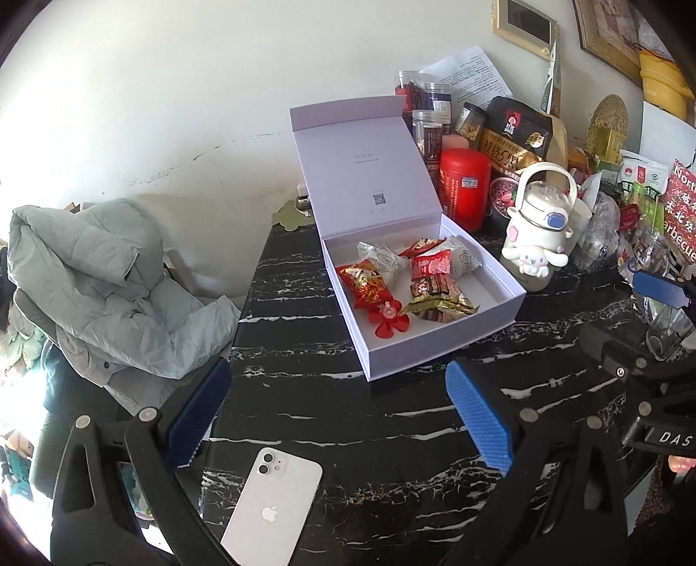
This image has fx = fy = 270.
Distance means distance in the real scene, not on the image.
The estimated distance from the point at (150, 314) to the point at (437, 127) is 85.6 cm.
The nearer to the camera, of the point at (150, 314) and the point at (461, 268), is the point at (461, 268).
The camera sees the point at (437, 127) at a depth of 42.2 cm.
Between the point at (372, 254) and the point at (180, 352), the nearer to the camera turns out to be the point at (372, 254).
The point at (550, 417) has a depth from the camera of 20.6 cm.
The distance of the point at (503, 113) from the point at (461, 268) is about 35.8 cm.
